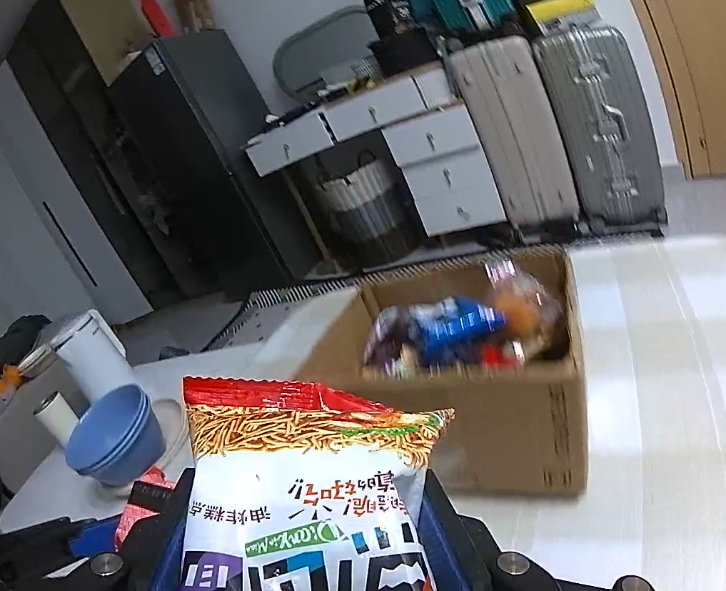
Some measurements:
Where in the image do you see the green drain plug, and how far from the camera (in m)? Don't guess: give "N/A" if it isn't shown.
N/A
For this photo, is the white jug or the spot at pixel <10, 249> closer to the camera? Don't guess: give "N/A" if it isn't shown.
the white jug
